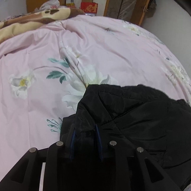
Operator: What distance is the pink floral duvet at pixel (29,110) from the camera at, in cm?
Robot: 14.5
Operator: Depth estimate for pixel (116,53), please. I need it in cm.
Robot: 25.0
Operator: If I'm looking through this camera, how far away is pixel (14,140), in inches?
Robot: 4.4
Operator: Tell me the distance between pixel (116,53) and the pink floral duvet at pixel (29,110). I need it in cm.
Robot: 27.2
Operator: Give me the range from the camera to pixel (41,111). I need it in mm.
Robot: 148
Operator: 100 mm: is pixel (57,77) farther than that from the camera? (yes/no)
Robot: Yes
